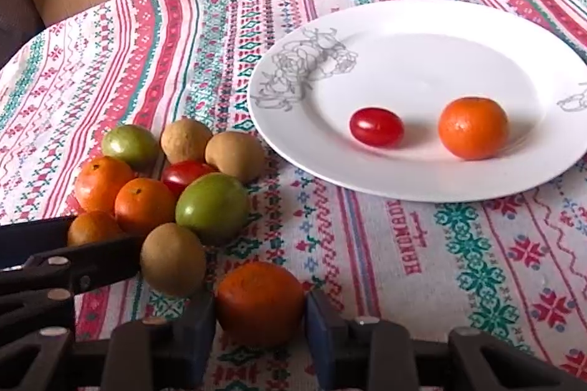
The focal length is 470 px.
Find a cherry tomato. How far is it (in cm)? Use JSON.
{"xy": [376, 126], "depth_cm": 21.3}
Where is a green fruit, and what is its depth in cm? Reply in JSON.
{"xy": [212, 207], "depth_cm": 19.6}
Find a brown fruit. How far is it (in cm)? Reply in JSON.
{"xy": [172, 268], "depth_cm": 17.5}
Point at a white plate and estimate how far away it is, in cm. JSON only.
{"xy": [538, 159], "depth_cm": 18.2}
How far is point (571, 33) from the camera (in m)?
0.269
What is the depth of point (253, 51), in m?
0.319
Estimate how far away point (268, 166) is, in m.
0.237
